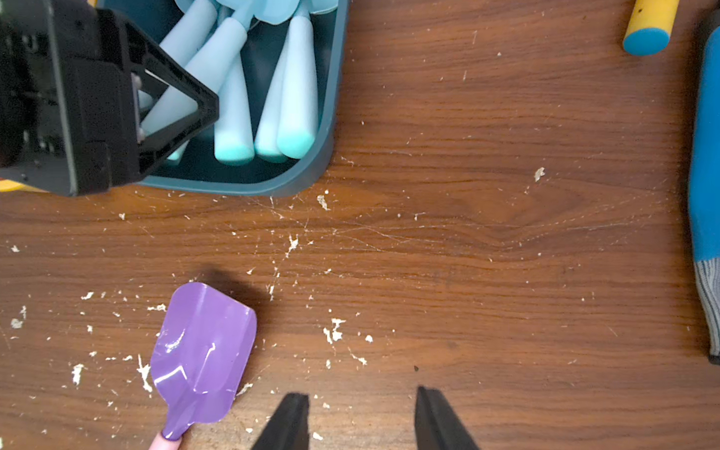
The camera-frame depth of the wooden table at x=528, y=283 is 0.24 m.
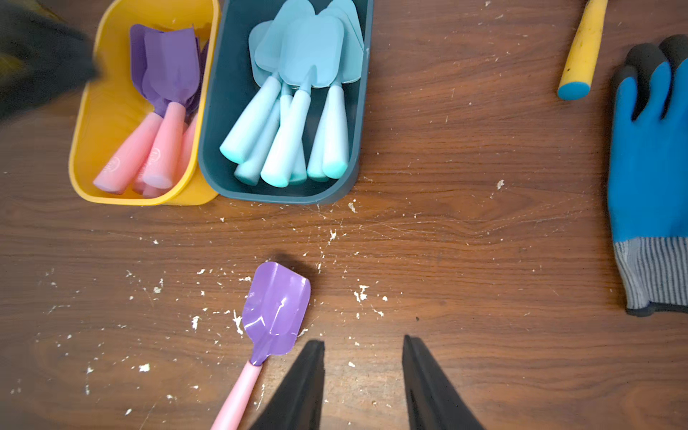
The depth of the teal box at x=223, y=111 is 0.26 m.
